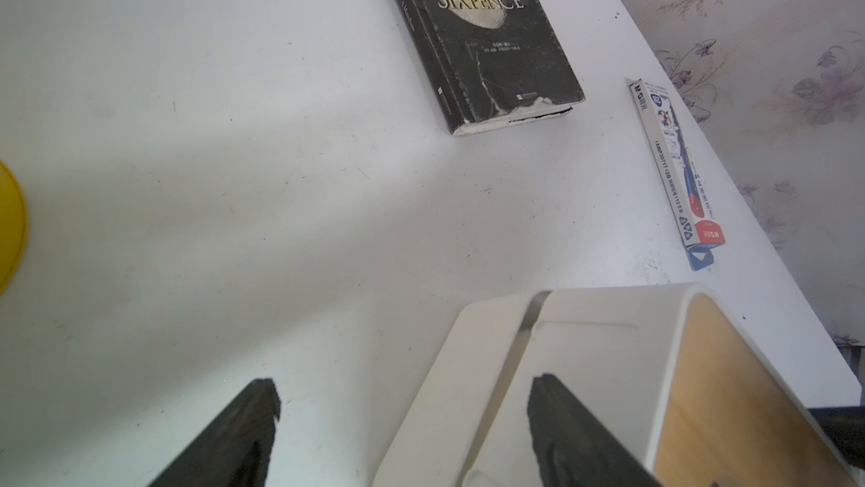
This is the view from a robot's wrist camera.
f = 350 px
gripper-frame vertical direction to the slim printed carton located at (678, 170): down
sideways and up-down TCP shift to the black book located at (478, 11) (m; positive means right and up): [0.062, 0.088]
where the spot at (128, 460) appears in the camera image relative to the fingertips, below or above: below
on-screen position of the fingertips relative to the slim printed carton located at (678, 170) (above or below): below
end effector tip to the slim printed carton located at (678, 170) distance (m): 0.399
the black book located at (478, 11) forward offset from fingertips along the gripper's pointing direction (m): 0.267
